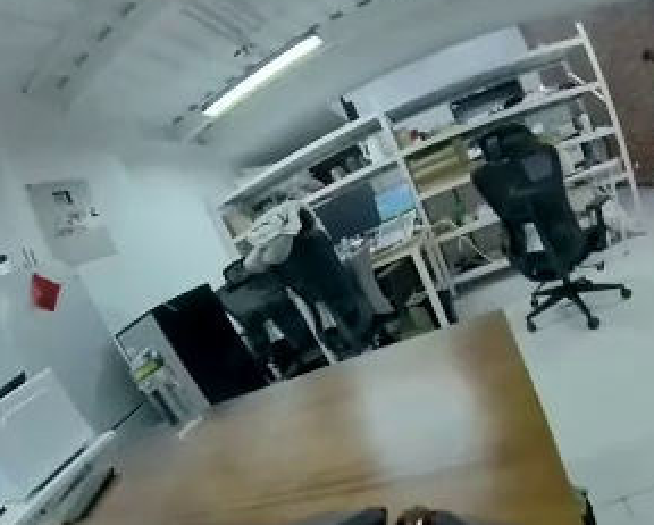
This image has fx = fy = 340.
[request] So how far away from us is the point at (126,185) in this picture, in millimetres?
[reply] roughly 2759 millimetres
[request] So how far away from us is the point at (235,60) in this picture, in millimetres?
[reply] roughly 3005 millimetres
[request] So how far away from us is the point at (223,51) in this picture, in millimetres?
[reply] roughly 2836 millimetres
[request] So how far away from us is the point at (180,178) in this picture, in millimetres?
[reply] roughly 3386 millimetres
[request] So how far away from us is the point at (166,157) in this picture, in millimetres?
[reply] roughly 3297 millimetres
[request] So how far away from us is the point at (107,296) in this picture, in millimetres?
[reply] roughly 2259 millimetres
